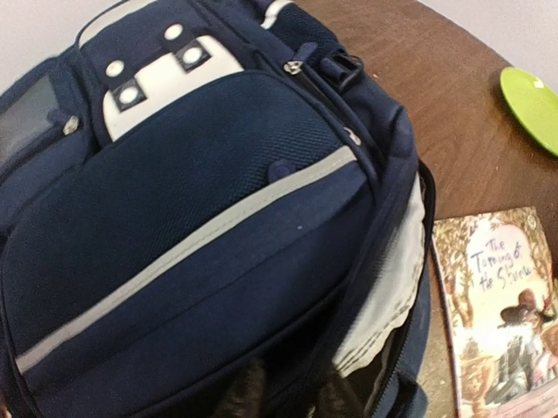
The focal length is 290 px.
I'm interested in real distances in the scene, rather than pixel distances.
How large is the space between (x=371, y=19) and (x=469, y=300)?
36.5 centimetres

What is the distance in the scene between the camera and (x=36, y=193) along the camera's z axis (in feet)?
0.50

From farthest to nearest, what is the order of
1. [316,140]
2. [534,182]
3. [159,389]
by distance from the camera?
[534,182], [316,140], [159,389]

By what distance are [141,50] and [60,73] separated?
87mm

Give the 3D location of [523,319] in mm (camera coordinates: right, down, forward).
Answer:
(199, 85, 180)

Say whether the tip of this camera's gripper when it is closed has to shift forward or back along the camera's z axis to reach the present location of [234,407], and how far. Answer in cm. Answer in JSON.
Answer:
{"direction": "back", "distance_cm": 3.0}

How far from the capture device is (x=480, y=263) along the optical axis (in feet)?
0.66

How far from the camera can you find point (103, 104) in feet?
0.59

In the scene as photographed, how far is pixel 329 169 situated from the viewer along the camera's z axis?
0.16 m

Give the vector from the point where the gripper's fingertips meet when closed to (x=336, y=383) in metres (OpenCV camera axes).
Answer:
(0.013, -0.006, -0.020)

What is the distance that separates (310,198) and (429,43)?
33.4 centimetres

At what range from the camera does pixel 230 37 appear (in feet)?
0.65

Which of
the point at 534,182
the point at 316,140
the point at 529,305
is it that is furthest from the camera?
the point at 534,182

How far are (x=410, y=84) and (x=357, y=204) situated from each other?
213mm

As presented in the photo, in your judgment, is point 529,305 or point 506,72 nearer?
point 529,305

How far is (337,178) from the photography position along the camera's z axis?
0.509 feet

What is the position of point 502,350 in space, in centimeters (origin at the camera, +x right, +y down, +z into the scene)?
(17.3, 10.7, 17.5)

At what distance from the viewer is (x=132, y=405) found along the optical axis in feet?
0.34

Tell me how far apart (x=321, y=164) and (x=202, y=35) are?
0.15 meters

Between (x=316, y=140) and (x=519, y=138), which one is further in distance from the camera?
(x=519, y=138)

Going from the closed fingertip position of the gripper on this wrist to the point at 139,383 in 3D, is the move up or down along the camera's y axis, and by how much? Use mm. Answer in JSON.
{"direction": "down", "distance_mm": 23}

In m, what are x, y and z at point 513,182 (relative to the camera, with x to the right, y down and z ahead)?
(0.232, -0.036, 0.237)

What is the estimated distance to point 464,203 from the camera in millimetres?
227

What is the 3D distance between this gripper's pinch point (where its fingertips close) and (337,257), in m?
0.06

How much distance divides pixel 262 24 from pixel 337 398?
0.26 metres

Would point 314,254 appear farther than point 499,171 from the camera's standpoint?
No

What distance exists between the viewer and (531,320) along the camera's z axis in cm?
17.8
